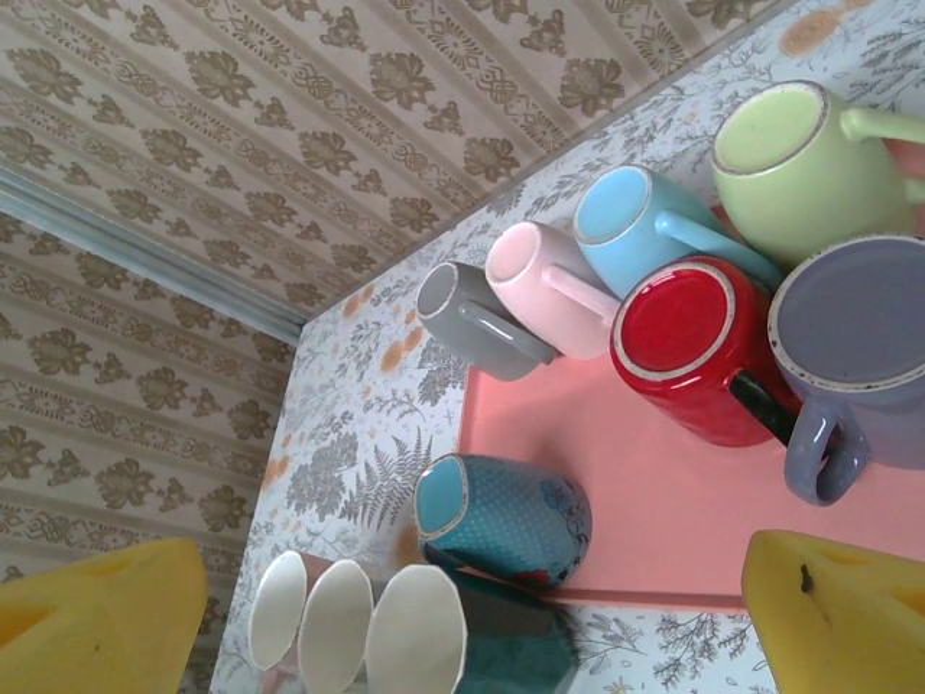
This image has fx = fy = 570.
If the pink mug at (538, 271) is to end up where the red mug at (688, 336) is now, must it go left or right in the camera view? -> Right.
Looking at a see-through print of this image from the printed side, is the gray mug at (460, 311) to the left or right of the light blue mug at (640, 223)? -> Left.
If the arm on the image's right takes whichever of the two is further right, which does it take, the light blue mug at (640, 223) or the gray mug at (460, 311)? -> The light blue mug.
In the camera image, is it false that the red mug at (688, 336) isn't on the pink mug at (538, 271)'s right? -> Yes.
